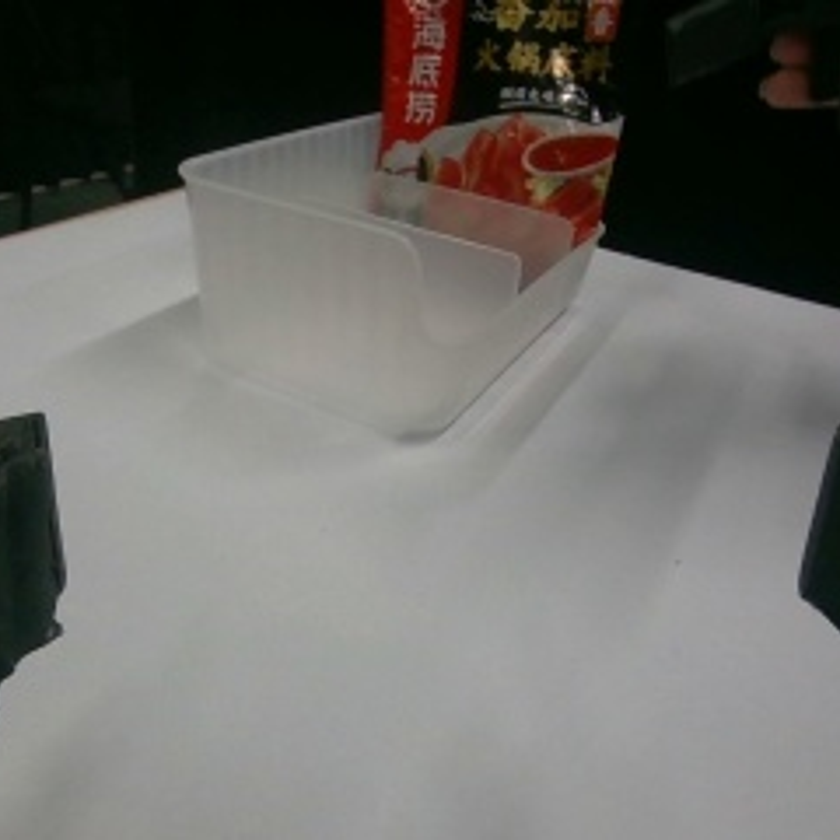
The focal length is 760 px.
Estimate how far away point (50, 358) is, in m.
0.363
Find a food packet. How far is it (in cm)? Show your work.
Pixel: (502, 120)
Edge pixels: (383, 122), (621, 122)
Span in pixels = 621 - 383 = 238 px
Physical span ~ 13.6 cm
Distance from the camera = focal length * physical span / span in pixels = 760 * 13.6 / 238 = 43.4 cm
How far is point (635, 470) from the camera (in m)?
0.327
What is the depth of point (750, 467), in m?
0.336
